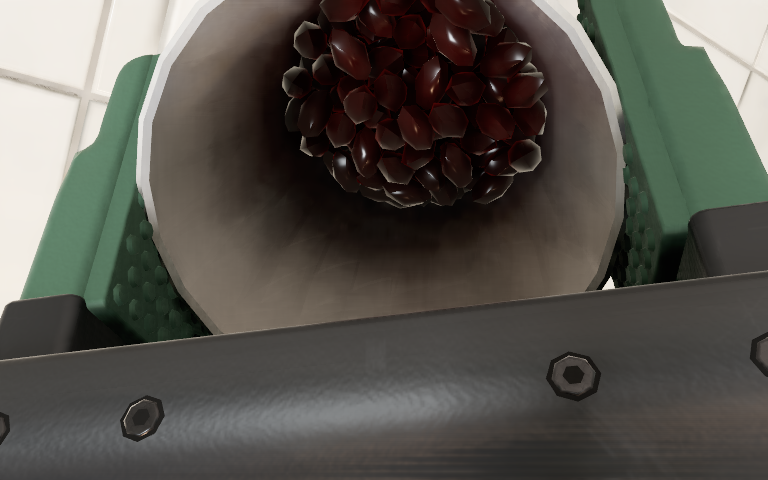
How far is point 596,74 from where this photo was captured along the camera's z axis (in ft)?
0.29

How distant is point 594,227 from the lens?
0.338 ft

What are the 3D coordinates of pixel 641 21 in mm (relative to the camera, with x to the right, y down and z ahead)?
(37, -31, 97)

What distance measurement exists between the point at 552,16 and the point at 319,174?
0.329 feet

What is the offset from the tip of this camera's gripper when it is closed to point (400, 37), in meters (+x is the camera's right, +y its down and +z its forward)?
(0.003, -0.014, 0.011)

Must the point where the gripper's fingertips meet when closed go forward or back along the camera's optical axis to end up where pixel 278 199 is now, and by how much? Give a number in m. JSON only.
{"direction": "forward", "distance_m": 0.022}

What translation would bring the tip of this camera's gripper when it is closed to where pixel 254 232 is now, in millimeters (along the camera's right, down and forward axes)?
(-26, 26, 5)

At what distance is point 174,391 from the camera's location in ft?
0.23

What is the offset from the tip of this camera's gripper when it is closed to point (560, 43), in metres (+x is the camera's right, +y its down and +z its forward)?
(0.025, -0.001, -0.031)

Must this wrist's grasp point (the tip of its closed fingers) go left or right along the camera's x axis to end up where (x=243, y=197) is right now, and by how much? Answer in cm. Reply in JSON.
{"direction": "left", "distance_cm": 2.9}

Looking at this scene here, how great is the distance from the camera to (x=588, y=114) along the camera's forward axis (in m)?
0.10

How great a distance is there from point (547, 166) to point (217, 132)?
0.221 ft

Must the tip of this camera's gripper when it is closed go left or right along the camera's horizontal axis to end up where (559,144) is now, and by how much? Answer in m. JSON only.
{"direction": "right", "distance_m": 0.034}

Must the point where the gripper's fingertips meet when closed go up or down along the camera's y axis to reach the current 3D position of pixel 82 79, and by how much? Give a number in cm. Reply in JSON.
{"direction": "up", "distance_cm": 3.7}

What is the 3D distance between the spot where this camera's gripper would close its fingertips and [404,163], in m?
0.03

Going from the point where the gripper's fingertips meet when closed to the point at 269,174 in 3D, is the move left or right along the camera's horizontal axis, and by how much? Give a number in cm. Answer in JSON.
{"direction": "left", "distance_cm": 2.6}

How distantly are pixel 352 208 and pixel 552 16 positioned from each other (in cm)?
9.9

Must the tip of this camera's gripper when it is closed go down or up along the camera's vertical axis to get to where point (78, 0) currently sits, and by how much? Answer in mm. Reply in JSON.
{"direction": "up", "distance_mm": 65}

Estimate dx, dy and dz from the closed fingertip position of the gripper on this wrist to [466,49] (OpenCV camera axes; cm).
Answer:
(1.5, -0.8, -0.2)

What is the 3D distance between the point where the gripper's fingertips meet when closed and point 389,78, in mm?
11
